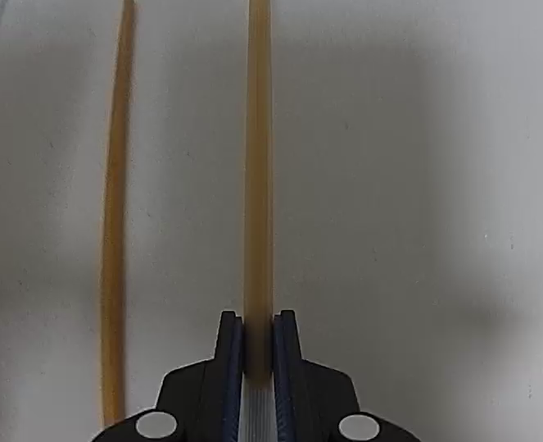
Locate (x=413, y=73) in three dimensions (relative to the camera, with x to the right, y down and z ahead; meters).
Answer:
(0.054, -0.056, 0.181)

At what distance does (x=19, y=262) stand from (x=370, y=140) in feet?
0.464

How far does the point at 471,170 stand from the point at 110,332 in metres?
0.142

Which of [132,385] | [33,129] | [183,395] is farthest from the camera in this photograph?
[33,129]

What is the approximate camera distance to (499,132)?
0.174m

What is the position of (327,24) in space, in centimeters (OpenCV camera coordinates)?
(2.2, -7.7, 18.7)

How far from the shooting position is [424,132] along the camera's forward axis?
6.94 inches

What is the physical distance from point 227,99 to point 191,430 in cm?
13.1

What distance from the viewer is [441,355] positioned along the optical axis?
0.162 metres

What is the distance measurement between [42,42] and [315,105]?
12.4cm

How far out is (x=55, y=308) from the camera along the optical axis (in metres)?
0.175

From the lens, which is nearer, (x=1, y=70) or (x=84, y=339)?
(x=84, y=339)

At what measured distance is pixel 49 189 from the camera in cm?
18.4

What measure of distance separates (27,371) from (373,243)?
0.451 ft

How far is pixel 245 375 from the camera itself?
123mm

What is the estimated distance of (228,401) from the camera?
0.092 meters

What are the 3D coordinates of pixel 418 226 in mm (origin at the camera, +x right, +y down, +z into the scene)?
(51, 2, 170)

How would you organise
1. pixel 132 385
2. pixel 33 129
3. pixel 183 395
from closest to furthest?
pixel 183 395 < pixel 132 385 < pixel 33 129

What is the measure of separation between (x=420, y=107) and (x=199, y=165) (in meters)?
0.084

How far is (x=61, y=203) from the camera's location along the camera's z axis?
18.2 centimetres

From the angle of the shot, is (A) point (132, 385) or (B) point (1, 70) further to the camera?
(B) point (1, 70)

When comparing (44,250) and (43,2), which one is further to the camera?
(43,2)

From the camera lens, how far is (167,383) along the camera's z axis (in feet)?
0.318
